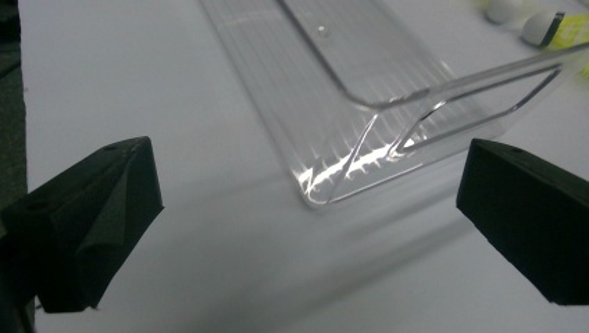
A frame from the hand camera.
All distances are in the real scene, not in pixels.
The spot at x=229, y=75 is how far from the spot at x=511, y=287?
Close to 7.7 in.
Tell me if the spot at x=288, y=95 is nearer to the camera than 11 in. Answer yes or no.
Yes.
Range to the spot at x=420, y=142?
I'd estimate 7.4 in.
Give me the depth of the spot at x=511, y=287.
Close to 5.7 in.
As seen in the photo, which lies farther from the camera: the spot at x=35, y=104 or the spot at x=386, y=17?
The spot at x=386, y=17, by depth.
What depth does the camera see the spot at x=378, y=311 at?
The depth is 5.2 in.
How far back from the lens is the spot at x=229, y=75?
The camera is 7.6 in from the spot at x=229, y=75.
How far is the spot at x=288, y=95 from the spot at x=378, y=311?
~5.2 in
